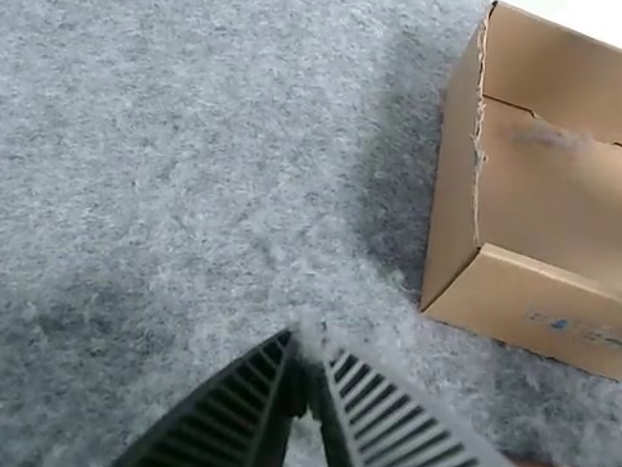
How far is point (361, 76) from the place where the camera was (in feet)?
0.99

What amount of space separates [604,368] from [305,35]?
0.22 metres

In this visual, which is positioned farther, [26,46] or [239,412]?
[26,46]

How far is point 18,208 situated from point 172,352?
0.256 feet

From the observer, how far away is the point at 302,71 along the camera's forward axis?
0.966ft

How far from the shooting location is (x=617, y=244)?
0.27 m

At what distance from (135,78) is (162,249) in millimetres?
91

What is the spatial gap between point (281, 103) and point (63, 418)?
0.545 feet

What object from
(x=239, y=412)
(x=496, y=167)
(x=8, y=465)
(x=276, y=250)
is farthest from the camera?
(x=496, y=167)

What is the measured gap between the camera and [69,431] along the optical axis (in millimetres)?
176

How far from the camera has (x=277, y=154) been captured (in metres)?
0.26

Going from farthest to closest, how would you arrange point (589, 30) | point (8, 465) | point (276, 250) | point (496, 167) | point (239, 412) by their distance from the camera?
point (589, 30) → point (496, 167) → point (276, 250) → point (8, 465) → point (239, 412)

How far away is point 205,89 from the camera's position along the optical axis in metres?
0.27

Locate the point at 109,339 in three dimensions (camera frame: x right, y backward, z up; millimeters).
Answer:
(-66, -194, -35)

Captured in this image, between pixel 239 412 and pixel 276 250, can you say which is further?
pixel 276 250

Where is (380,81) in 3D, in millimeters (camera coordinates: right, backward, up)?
(36, -305, 80)

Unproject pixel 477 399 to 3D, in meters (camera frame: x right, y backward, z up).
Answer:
(0.062, -0.210, -0.061)

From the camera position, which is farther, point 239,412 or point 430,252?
point 430,252

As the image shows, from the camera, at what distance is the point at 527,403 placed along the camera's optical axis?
0.21m

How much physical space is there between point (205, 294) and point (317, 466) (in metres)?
0.07

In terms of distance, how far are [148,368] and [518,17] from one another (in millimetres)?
232

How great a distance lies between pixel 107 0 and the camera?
290 mm

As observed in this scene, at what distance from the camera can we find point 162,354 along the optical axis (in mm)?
195
